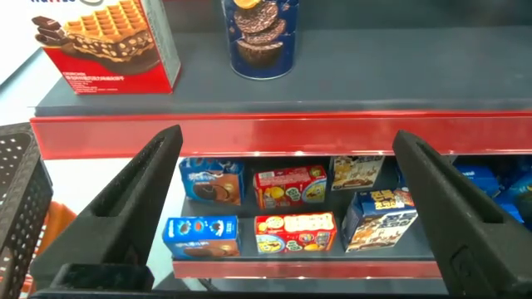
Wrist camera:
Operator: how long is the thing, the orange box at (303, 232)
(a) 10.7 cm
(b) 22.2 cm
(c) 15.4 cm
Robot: c
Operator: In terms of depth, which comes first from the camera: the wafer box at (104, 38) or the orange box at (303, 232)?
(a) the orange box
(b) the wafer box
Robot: b
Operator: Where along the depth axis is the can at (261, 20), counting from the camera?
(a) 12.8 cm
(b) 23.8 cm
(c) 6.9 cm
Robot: b
